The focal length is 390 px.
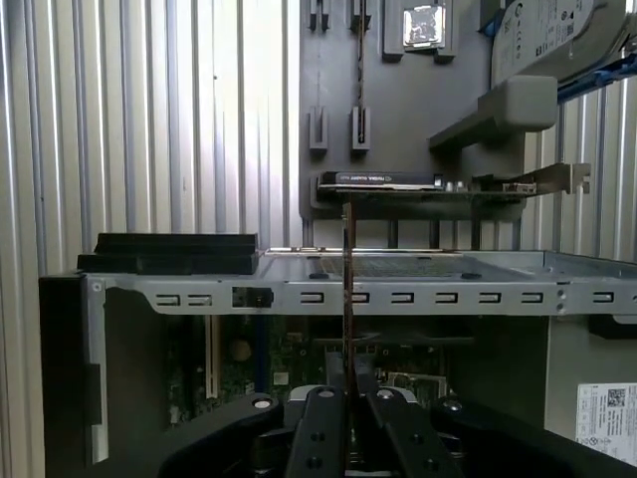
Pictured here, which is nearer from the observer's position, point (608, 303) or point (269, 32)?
point (608, 303)

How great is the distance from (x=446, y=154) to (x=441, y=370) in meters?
0.195

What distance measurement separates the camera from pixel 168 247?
21.4cm

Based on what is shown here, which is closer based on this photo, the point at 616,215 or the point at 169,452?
the point at 169,452

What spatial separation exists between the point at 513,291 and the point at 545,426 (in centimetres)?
8.7

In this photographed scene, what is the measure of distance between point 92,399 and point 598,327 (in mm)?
264

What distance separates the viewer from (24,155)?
34.2 cm

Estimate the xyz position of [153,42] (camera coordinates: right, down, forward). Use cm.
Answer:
(-14.5, -17.7, 34.2)

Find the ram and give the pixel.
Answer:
[347,288]

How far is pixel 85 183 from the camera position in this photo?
1.136 ft

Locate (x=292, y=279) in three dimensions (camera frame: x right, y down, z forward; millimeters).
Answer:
(-14, 18, 198)

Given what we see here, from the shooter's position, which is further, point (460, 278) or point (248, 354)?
point (248, 354)

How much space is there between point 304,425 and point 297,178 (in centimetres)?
28.1

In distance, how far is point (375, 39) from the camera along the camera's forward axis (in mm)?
342

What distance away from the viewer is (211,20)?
0.344 meters

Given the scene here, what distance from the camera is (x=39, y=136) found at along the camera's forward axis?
342 millimetres

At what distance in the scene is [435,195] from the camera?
294 millimetres

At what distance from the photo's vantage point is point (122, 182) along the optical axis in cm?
34.8
